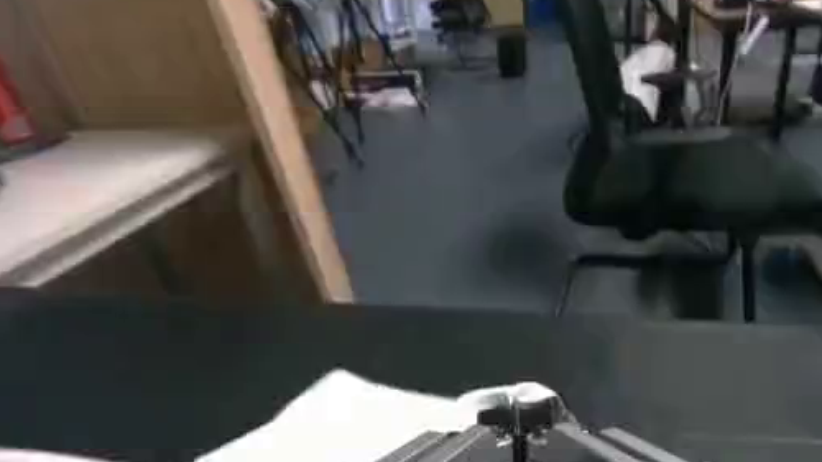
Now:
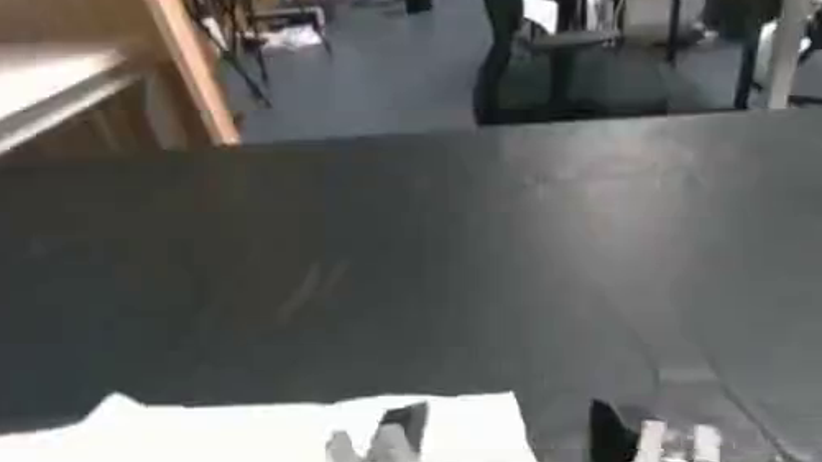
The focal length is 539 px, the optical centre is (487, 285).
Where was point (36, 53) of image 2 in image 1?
[148, 141]
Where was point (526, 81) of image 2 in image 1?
[626, 167]
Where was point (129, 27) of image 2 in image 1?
[230, 115]
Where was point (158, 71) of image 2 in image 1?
[253, 163]
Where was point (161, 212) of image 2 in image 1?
[200, 418]
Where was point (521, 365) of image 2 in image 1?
out of view
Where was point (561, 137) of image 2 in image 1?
[698, 357]
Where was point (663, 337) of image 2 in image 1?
out of view
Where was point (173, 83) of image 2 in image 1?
[266, 172]
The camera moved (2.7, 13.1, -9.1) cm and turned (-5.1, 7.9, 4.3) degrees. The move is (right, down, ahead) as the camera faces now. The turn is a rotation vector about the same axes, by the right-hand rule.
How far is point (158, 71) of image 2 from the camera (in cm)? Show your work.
Same point in image 1: (253, 163)
Lens distortion: small
Corrected for the turn = (253, 163) rotated by (5.1, -7.9, -4.3) degrees = (140, 123)
Parallax in y = 123 − 71 = 52 px
Pixels from centre = 123 − 285 = -162 px
Depth = (focal length × move down − pixels from centre × move ahead) / parallax = (539 × 13.1 − (-162) × (-9.1)) / 52 = (7060.9 − 1474.2) / 52 = 5586.7 / 52 = 107.4 cm
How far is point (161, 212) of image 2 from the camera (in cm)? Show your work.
Same point in image 1: (200, 418)
Lens distortion: small
Corrected for the turn = (200, 418) rotated by (5.1, -7.9, -4.3) degrees = (114, 403)
Parallax in y = 403 − 212 = 191 px
Pixels from centre = 403 − 285 = 118 px
Depth = (focal length × move down − pixels from centre × move ahead) / parallax = (539 × 13.1 − 118 × (-9.1)) / 191 = (7060.9 − (-1073.8)) / 191 = 8134.7 / 191 = 42.6 cm
